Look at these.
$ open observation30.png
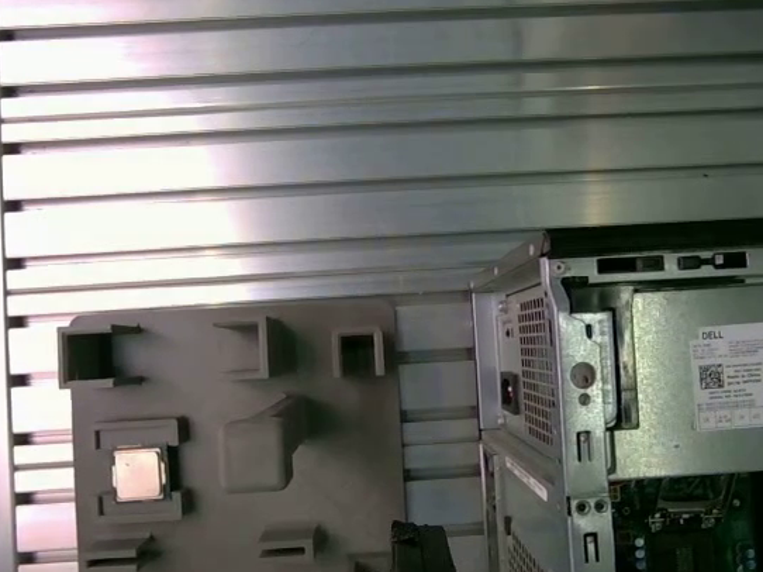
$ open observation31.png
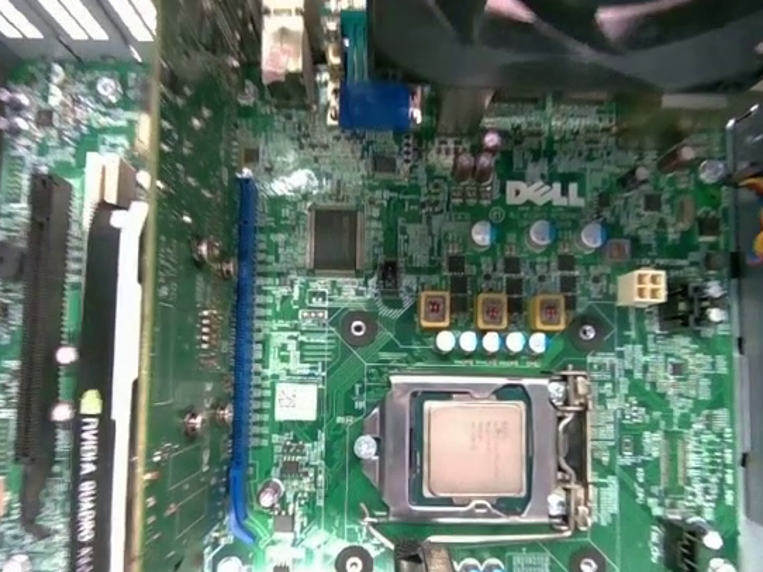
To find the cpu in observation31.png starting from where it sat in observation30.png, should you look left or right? right
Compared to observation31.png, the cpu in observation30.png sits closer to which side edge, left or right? left
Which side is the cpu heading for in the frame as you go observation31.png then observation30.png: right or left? left
